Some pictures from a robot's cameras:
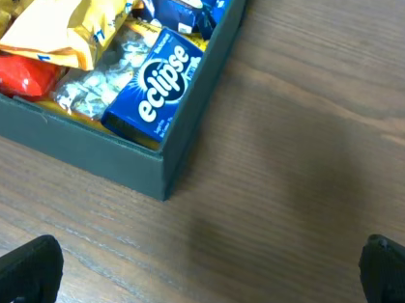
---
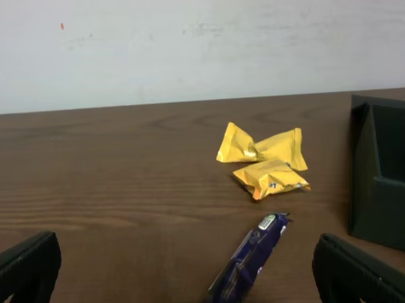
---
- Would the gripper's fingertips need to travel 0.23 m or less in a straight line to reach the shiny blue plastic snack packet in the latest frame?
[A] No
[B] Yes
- B
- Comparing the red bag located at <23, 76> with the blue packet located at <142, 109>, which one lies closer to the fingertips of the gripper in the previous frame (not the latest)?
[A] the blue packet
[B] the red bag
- A
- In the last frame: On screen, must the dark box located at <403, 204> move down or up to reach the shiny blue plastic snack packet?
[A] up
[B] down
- B
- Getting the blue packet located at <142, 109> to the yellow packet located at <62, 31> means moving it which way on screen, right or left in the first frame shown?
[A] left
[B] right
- A
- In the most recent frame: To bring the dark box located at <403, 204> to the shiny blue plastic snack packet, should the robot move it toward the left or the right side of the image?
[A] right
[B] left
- B
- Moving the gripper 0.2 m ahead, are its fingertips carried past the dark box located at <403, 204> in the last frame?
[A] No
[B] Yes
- B
